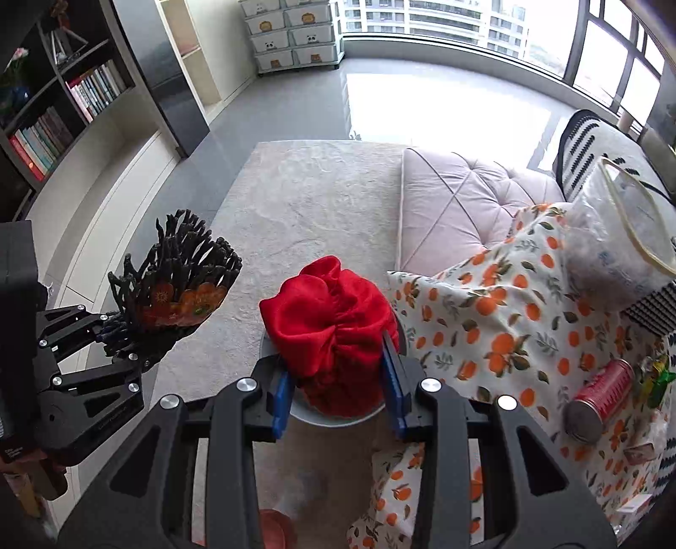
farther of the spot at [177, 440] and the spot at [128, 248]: spot at [128, 248]
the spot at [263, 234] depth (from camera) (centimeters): 83
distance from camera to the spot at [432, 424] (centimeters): 7
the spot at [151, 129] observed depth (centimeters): 95
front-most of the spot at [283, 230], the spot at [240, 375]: spot at [240, 375]
